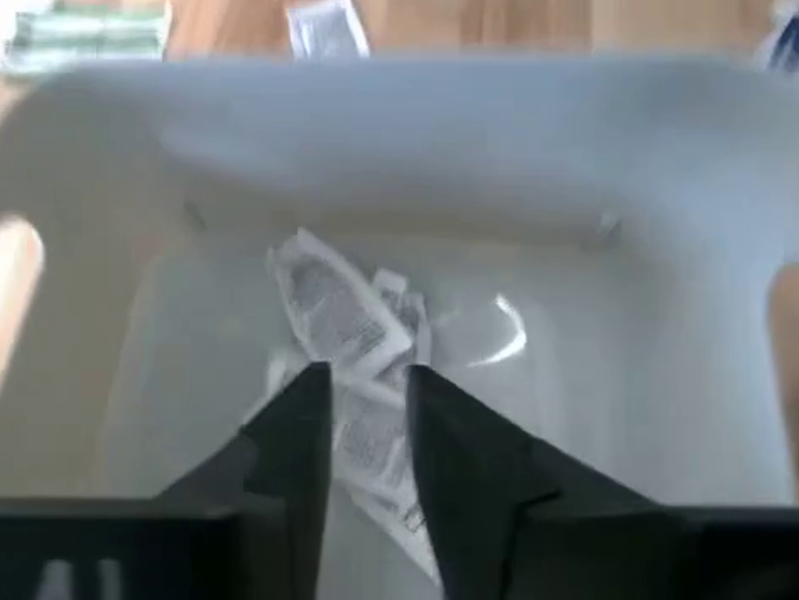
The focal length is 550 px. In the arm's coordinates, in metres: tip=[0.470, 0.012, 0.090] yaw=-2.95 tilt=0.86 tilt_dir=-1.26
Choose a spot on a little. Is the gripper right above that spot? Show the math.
Little: at (365, 389)
Spot straight below the gripper: (392, 462)
Offset right in the image: about -0.007 m
Offset up in the image: about 0.023 m
Image right, in the arm's axes = (cos(yaw), sin(yaw)) = (cos(-2.95), sin(-2.95)) = (-0.982, -0.190)
Image up, in the arm's axes = (-sin(yaw), cos(yaw)) = (0.190, -0.982)
Move = offset right * image right + offset up * image up = -0.007 * (-0.982, -0.190) + 0.023 * (0.190, -0.982) = (0.011, -0.021) m
Target = tip + move = (0.470, 0.012) + (0.011, -0.021) = (0.481, -0.009) m
Distance to move = sqrt(0.011^2 + (-0.021)^2) = 0.024 m
Lined up (within 0.02 m)? 0.024 >= 0.02, so no
